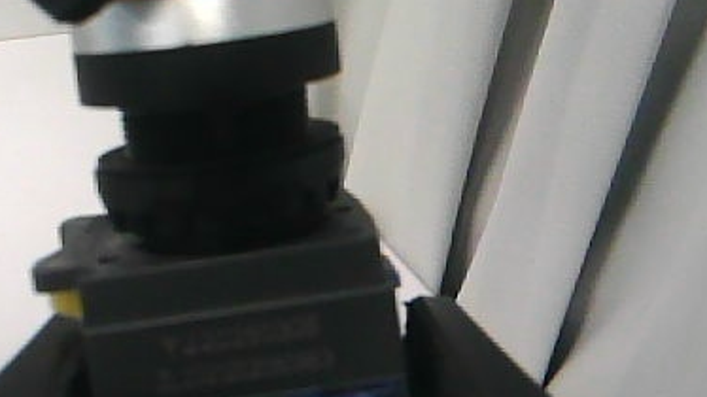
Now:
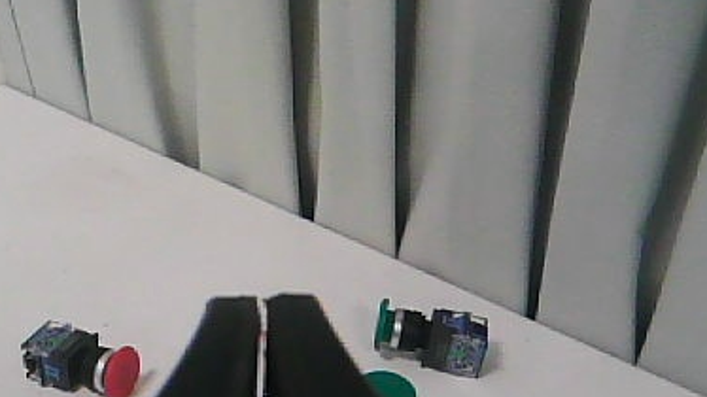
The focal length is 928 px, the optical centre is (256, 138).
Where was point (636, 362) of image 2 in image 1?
out of view
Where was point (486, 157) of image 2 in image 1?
[698, 347]
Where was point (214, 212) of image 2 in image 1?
hidden
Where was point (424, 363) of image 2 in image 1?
out of view
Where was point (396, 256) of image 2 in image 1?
hidden
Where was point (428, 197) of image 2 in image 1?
[601, 352]
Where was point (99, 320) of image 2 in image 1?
hidden
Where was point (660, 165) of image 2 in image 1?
out of view
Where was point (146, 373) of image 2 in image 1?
out of view
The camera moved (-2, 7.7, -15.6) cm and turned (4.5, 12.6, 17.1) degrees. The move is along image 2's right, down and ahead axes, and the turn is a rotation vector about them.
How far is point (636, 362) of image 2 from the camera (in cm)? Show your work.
In image 1: out of view, so can't triangulate
Estimated depth ≈ 68.0 cm
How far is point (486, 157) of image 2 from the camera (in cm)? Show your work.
In image 1: (698, 347)
Lens distortion: small
Corrected for the turn = (698, 347) rotated by (-4.5, -12.6, -17.1) degrees = (523, 302)
Shift in y = 302 - 157 = 145 px
Pixels from centre = 302 - 138 = 164 px
Depth = (focal length * move down - pixels from centre * move ahead) / shift = (928 * 7.7 - 164 * (-15.6)) / 145 = (7145.6 - (-2558.4)) / 145 = 9704 / 145 = 66.9 cm
